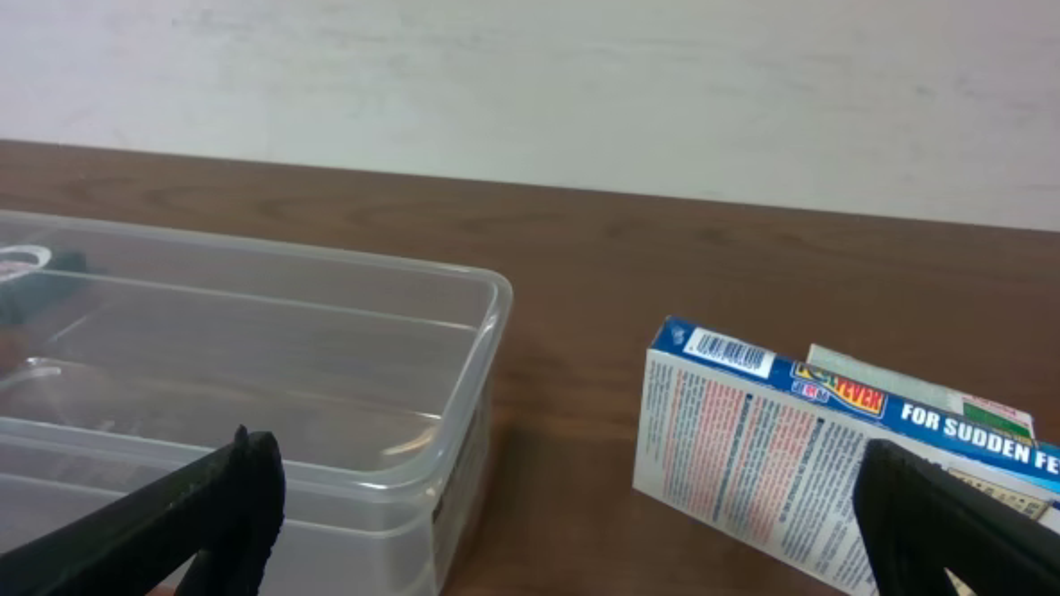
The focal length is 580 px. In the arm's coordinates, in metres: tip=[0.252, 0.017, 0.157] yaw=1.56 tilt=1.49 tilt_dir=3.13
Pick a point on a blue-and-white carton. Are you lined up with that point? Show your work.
Blue-and-white carton: at (844, 462)
Going straight down, the gripper lands: below the image
Gap right in the image ~ 0.104 m
Gap up in the image ~ 0.089 m
Image right, in the arm's axes = (cos(yaw), sin(yaw)) = (cos(1.56), sin(1.56)) = (0.011, 1.000)
Image up, in the arm's axes = (-sin(yaw), cos(yaw)) = (-1.000, 0.011)
Move = gap right * image right + gap up * image up = 0.104 * (0.011, 1.000) + 0.089 * (-1.000, 0.011) = (-0.088, 0.105) m
Goal = tip + move = (0.252, 0.017) + (-0.088, 0.105) = (0.164, 0.122) m
Length of the move = sqrt((-0.088)**2 + 0.105**2) = 0.137 m
Lined up (within 0.02 m)? 0.137 >= 0.02, so no
